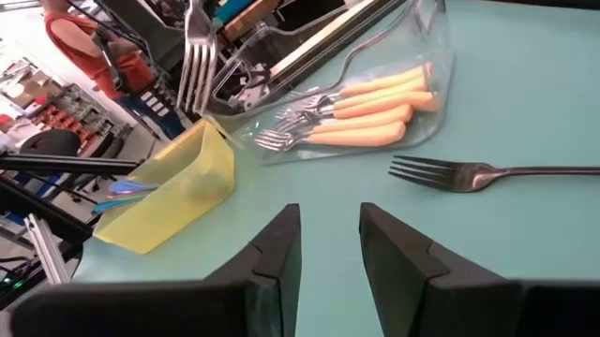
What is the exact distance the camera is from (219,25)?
151.4cm

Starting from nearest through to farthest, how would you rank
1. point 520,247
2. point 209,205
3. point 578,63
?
point 520,247
point 578,63
point 209,205

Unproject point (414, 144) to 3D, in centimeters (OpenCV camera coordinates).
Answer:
(9.9, -1.9, 25.9)

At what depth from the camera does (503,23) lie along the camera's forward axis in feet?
0.976

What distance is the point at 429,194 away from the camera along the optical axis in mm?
219

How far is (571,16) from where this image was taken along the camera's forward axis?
9.93 inches

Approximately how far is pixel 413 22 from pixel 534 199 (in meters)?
0.310

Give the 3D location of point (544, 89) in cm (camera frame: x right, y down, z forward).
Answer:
(18.0, -5.7, 22.0)

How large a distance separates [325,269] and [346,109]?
16.8cm

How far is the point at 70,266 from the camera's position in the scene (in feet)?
1.692

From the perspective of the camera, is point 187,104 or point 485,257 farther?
point 187,104

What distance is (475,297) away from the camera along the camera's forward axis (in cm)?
4.5

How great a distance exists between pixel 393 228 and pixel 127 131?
14.265 ft

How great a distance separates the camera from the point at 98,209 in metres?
0.408

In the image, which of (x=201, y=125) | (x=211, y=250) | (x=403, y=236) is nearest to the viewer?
(x=403, y=236)

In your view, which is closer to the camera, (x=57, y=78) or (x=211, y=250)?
(x=211, y=250)

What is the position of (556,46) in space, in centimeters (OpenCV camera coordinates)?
(20.6, -9.6, 24.0)

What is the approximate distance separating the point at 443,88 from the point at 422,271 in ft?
0.853

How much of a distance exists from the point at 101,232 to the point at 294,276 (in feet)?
1.238

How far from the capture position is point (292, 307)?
78mm

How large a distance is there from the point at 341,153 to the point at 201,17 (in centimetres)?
29.3

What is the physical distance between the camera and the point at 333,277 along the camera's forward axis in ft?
0.716
